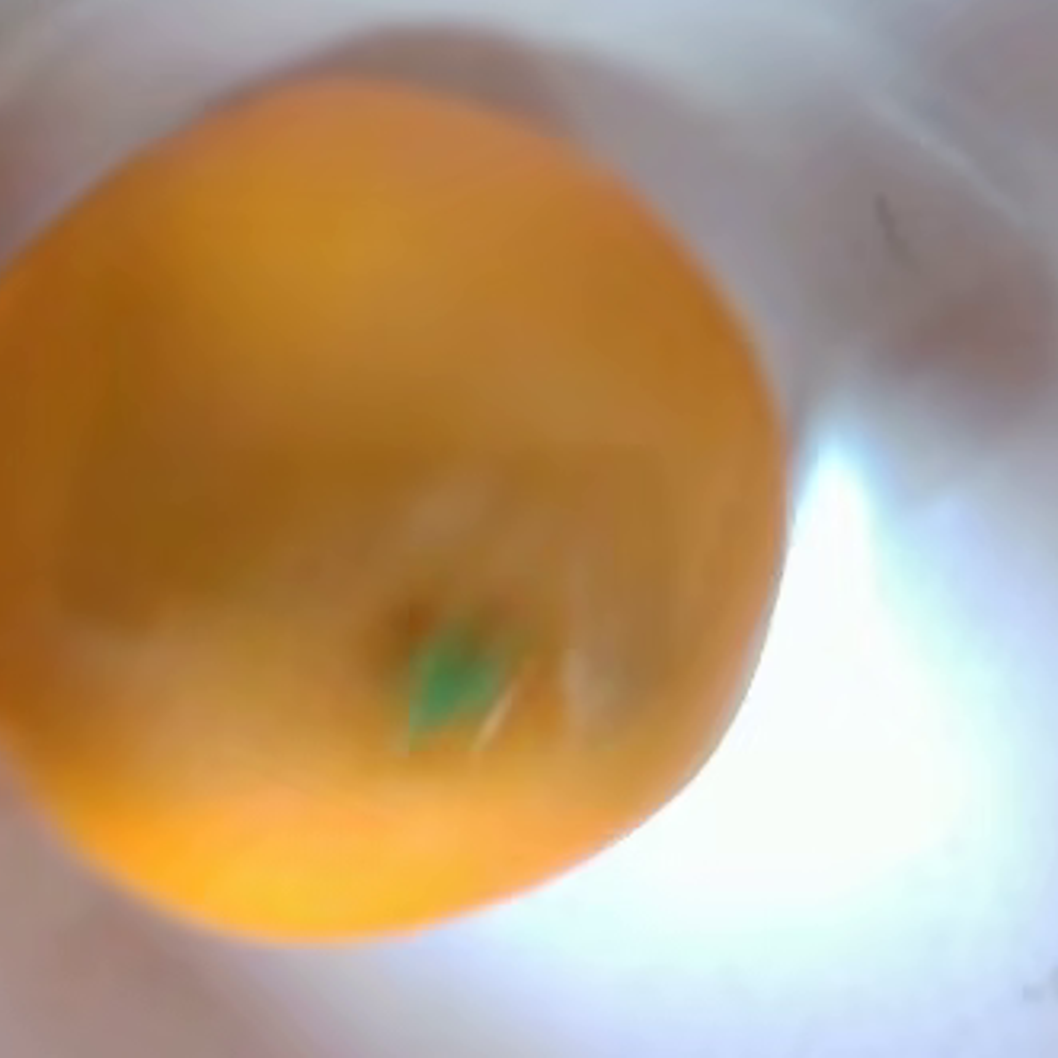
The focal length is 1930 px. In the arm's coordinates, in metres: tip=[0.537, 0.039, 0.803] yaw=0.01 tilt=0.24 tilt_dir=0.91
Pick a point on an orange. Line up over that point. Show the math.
Orange: at (350, 500)
Spot straight below the gripper: (401, 582)
Error right in the picture ≈ -0.004 m
Error up in the picture ≈ 0.006 m
Picture right, in the arm's axes = (cos(yaw), sin(yaw)) = (cos(0.01), sin(0.01)) = (1.000, 0.010)
Picture up, in the arm's axes = (-sin(yaw), cos(yaw)) = (-0.010, 1.000)
Move = error right × picture right + error up × picture up = -0.004 × (1.000, 0.010) + 0.006 × (-0.010, 1.000) = (-0.004, 0.006) m
New position = tip + move = (0.537, 0.039) + (-0.004, 0.006) = (0.533, 0.045) m
Length of the move = √((-0.004)² + 0.006²) = 0.007 m
Lined up already (within 0.02 m)? 0.007 < 0.02, so yes
